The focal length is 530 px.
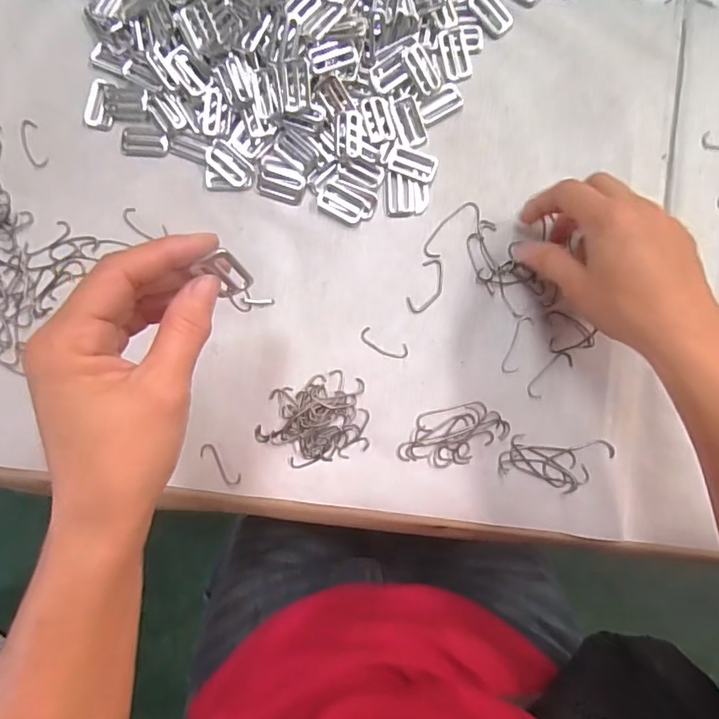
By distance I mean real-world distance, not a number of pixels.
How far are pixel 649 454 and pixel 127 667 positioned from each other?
0.34 meters

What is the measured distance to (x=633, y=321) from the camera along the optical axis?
0.27m

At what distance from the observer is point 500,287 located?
367mm

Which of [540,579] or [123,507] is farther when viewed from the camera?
[540,579]

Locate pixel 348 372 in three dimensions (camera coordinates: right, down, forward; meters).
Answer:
(-0.008, 0.009, 0.367)

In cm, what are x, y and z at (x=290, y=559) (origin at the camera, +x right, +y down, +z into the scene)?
(-5.9, 17.2, 45.2)

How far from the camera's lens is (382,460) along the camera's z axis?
0.36 m

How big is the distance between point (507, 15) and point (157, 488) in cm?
38.2

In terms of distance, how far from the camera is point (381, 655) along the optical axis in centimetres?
33.6

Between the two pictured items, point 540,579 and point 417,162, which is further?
point 540,579

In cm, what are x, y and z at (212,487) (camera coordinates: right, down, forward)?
(-10.2, 8.9, 36.5)

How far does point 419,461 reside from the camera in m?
0.36

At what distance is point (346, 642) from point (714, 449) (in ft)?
0.82

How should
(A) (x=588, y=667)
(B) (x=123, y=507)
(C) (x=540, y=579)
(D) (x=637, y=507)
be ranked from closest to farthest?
1. (B) (x=123, y=507)
2. (A) (x=588, y=667)
3. (D) (x=637, y=507)
4. (C) (x=540, y=579)

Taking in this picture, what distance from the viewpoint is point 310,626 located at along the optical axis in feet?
1.22

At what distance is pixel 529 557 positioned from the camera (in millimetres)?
485

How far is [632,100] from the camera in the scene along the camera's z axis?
36.7cm

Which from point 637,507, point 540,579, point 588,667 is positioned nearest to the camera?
point 588,667

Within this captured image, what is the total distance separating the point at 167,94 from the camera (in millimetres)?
375

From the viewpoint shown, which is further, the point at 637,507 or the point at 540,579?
the point at 540,579

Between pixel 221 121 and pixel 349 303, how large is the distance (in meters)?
0.16

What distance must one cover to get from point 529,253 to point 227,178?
0.22 metres

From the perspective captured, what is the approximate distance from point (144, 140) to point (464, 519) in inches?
13.86
